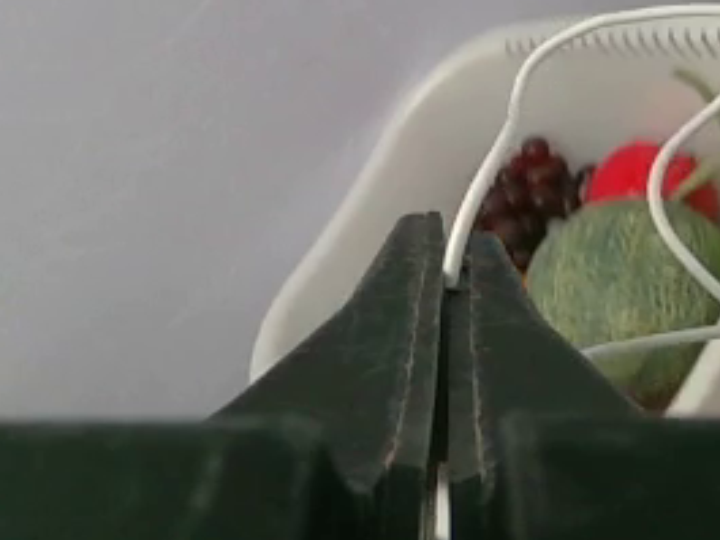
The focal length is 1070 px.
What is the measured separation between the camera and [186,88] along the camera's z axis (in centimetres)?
66.6

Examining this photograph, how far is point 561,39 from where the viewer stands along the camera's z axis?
585 millimetres

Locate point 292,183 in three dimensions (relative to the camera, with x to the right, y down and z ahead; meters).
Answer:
(-0.044, -0.059, 0.714)

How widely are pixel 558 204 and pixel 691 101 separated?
0.13 m

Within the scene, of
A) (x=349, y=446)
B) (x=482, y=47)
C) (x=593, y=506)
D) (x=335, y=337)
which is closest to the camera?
(x=593, y=506)

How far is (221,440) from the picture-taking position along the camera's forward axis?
0.04m

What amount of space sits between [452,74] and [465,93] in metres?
0.02

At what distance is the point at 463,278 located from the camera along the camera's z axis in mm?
123

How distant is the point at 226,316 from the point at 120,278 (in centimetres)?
7.6

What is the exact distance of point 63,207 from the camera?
670 millimetres

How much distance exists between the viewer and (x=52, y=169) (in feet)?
2.16

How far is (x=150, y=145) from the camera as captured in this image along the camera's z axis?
672 mm

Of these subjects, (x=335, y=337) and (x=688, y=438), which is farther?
(x=335, y=337)

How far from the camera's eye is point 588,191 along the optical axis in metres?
0.64

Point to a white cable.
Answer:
(639, 17)

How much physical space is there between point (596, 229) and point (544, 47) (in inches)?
4.59

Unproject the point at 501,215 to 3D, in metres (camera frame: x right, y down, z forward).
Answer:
(0.091, -0.035, 0.679)

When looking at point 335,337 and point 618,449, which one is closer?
point 618,449
